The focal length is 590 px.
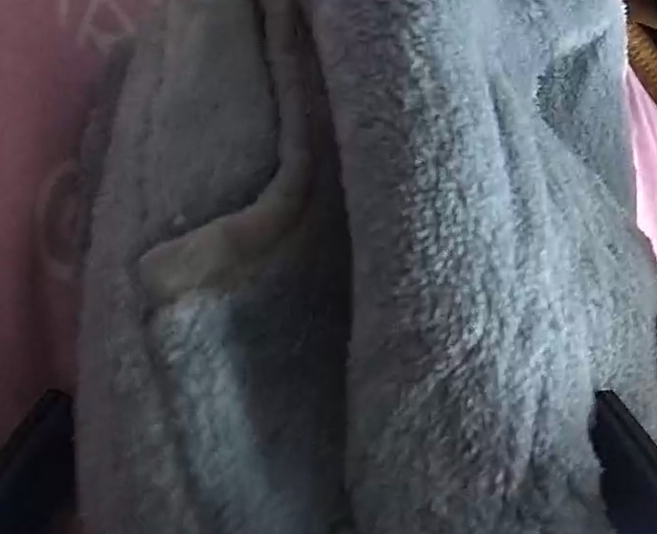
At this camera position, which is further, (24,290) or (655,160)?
(655,160)

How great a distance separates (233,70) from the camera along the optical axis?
0.294 feet

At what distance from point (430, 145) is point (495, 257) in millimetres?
19

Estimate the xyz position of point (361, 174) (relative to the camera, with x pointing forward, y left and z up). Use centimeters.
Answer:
(8.3, -0.5, 1.3)

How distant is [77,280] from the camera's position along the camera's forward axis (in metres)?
0.11

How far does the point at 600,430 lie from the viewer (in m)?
0.10

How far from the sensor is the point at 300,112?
0.09 meters

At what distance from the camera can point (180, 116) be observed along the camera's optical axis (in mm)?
86

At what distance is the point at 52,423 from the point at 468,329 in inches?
2.77

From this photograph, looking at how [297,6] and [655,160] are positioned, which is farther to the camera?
[655,160]

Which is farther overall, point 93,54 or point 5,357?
point 93,54

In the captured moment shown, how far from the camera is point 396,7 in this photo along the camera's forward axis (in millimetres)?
82

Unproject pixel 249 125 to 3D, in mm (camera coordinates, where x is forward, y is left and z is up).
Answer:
(88, 12, 22)

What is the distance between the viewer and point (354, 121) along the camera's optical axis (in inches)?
3.29

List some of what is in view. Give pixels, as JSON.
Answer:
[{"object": "fluffy blue fleece garment", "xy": [334, 372]}]

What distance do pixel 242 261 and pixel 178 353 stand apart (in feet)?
0.05

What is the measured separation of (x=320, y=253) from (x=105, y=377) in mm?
36

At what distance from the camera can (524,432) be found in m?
0.08
